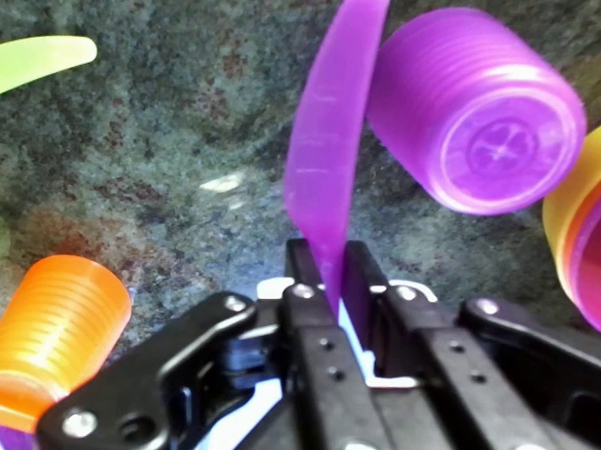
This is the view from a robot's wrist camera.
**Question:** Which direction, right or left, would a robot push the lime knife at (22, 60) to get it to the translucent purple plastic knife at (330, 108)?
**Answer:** Right.

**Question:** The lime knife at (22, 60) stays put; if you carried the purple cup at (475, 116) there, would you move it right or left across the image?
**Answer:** Left.

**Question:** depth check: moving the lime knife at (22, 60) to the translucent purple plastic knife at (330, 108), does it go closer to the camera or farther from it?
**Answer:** Closer.

